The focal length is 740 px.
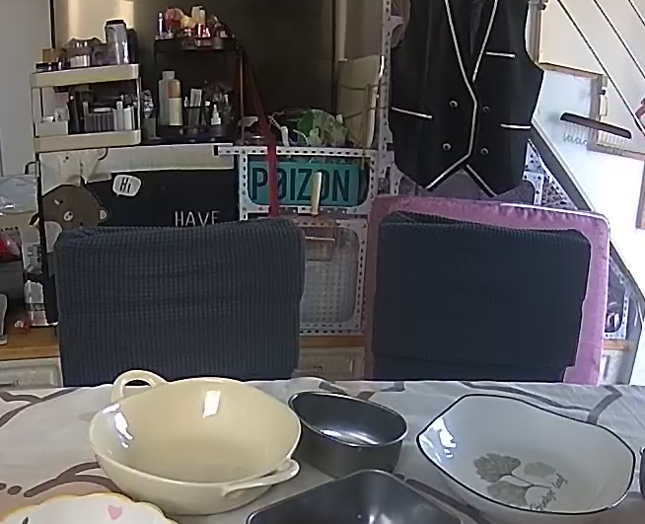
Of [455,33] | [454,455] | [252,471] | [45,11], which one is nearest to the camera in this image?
[252,471]

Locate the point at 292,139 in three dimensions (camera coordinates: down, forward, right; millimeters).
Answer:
(-381, 2264, -84)

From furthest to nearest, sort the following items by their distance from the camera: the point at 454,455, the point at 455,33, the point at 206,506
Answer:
the point at 455,33 > the point at 454,455 > the point at 206,506

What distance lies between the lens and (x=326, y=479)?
62.6 cm

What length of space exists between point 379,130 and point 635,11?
1003 millimetres

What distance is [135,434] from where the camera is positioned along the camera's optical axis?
61.4 cm

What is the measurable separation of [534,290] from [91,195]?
4.737ft

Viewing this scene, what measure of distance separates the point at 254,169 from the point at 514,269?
43.55 inches

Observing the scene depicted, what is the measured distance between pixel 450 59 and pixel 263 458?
5.755 ft

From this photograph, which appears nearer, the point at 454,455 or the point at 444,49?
the point at 454,455

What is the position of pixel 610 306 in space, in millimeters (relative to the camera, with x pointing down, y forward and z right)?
(104, 2527, 1033)

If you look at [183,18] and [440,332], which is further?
[183,18]

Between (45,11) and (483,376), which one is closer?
(483,376)

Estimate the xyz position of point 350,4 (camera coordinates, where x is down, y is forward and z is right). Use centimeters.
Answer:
(-92.5, 251.2, 11.8)

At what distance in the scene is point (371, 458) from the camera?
2.022 ft

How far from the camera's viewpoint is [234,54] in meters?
2.362

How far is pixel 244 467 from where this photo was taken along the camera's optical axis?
622 millimetres

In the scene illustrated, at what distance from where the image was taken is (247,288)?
3.799 feet

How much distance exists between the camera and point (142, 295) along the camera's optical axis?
1110 millimetres

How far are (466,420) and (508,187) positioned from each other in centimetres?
160.8

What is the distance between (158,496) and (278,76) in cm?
221.3

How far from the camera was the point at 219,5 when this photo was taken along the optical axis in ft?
8.155

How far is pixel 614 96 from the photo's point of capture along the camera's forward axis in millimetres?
2307
